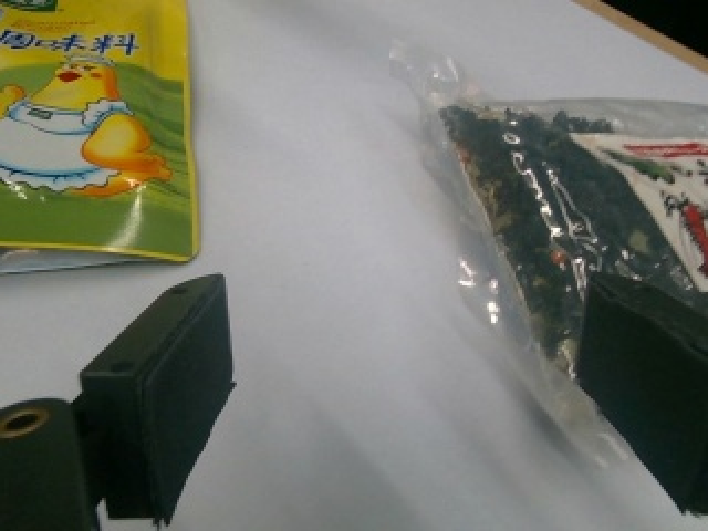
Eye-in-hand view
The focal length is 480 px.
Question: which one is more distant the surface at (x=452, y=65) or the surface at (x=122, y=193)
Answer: The surface at (x=452, y=65)

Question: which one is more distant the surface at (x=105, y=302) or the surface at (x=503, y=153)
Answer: The surface at (x=503, y=153)

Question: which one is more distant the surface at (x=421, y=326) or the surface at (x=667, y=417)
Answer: The surface at (x=421, y=326)

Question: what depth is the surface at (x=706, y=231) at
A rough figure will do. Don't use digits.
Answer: Eighteen centimetres

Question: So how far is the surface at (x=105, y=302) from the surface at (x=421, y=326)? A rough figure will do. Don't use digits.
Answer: Eleven centimetres

